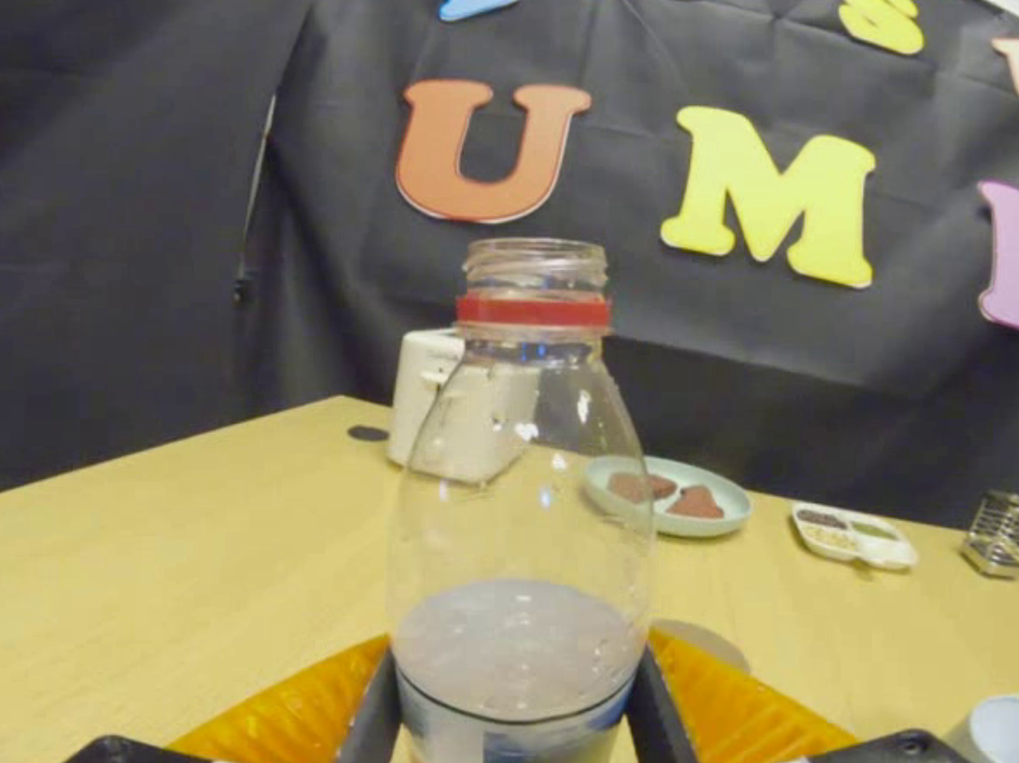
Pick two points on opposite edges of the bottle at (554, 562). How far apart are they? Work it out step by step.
Real span ≈ 5.2 cm
Edge pixels: (391, 552), (647, 569)
Apparent span = √((647 − 391)² + (569 − 552)²) = 257 px
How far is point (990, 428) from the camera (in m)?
0.710
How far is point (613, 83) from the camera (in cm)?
74.3
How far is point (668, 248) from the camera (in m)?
0.765
